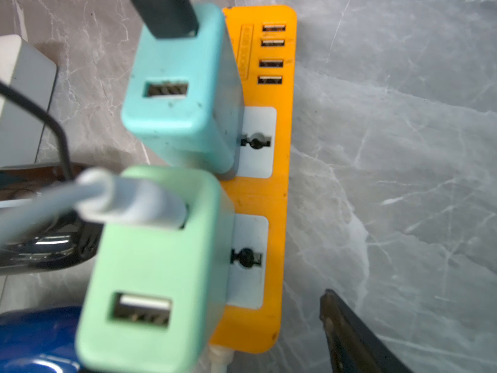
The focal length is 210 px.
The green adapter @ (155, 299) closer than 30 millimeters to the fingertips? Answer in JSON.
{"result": false}
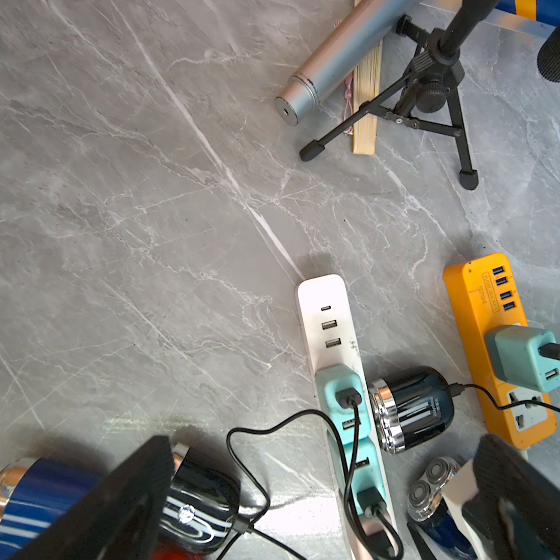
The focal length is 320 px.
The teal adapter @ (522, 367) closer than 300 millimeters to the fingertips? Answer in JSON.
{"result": true}
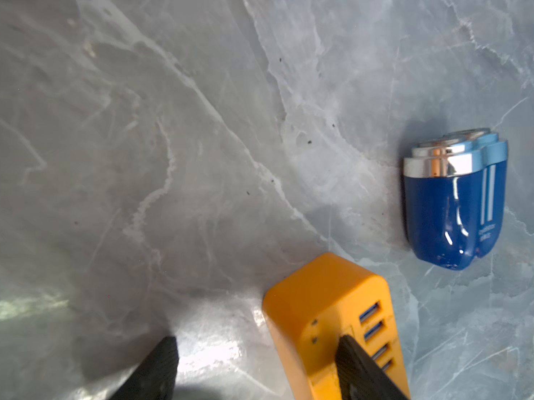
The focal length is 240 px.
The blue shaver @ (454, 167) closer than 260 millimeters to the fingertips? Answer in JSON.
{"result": true}
